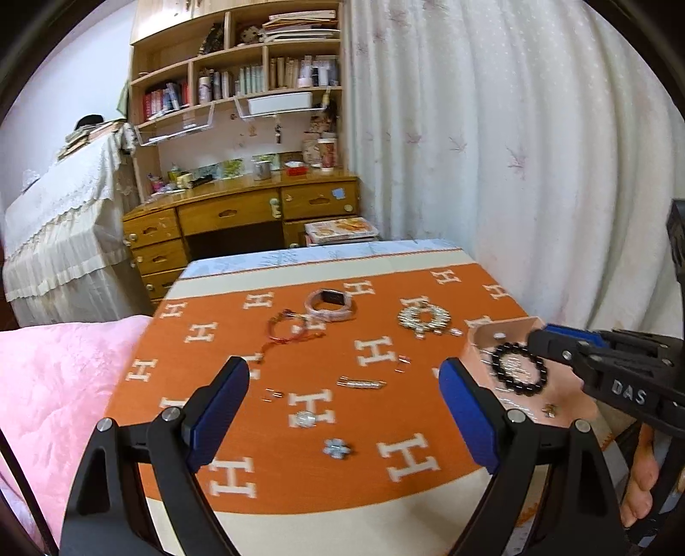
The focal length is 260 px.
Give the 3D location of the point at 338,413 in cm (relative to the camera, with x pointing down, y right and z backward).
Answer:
(13.2, -0.3, -25.9)

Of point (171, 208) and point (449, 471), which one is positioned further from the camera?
point (171, 208)

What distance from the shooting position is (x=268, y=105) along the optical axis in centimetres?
100.3

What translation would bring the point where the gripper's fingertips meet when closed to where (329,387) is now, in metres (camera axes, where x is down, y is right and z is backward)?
(0.077, -0.013, -0.159)

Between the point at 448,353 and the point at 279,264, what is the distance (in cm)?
38.2

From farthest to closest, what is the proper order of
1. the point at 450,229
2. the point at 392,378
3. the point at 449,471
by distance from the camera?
the point at 450,229 > the point at 392,378 > the point at 449,471

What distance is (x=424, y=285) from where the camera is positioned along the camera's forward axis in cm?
45.4

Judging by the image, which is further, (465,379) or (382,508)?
(382,508)

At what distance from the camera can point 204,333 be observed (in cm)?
36.7

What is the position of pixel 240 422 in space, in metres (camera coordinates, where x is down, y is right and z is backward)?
(0.144, -0.110, -0.247)

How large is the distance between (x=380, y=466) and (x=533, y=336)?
0.17 m

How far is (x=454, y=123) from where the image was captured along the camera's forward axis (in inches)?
19.97

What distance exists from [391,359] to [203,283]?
40.2 cm

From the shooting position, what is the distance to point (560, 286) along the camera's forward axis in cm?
31.6

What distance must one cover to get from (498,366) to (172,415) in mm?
333

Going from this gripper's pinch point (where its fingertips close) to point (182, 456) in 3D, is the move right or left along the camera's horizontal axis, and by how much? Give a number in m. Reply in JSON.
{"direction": "left", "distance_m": 0.044}

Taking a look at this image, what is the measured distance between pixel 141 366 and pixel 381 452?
1.157 feet

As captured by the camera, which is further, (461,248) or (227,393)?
(461,248)

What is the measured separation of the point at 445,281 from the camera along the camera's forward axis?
18.35 inches

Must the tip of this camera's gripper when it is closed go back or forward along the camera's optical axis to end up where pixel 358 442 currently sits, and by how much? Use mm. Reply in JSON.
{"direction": "forward", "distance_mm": 99}

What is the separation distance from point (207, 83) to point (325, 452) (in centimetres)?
158.0

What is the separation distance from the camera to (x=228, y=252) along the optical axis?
122.2 centimetres

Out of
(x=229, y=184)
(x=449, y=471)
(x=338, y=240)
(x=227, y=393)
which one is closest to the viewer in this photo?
(x=227, y=393)

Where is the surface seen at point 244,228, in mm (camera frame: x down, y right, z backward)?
(-293, -462, -1173)

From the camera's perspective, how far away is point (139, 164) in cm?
101.4

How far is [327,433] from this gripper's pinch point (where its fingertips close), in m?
0.16

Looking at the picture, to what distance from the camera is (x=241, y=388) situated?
99mm
